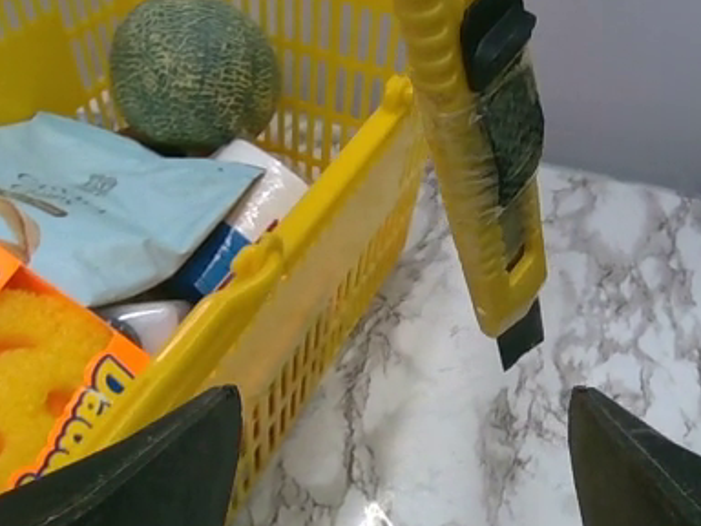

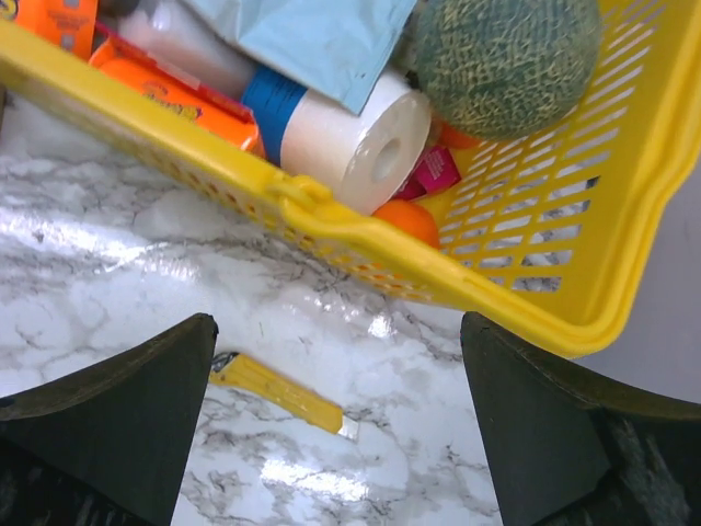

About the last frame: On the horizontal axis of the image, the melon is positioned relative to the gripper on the right.
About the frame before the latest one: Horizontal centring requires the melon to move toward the right.
